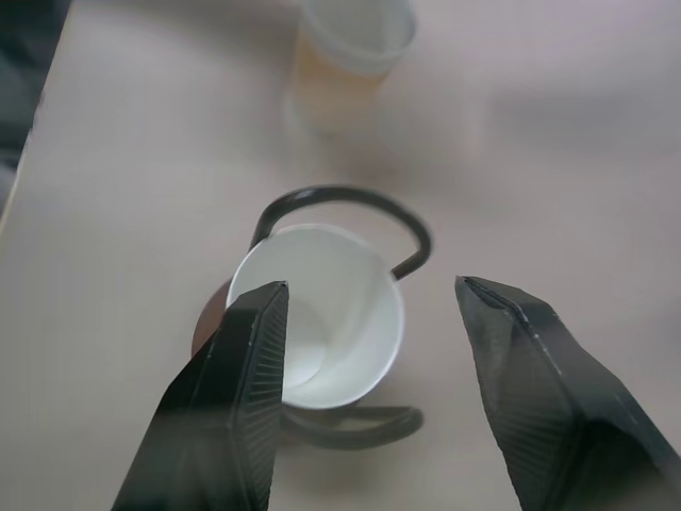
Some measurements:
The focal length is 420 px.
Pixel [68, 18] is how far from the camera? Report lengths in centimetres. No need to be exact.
approximately 28 cm

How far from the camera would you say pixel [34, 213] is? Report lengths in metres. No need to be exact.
approximately 0.23 m

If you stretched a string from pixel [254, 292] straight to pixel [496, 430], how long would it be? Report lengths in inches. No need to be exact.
approximately 2 in

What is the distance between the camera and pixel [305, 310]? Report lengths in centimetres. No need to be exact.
approximately 25 cm

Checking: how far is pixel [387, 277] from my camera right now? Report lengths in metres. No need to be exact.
approximately 0.19 m

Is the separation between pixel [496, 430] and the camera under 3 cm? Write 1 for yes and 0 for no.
0

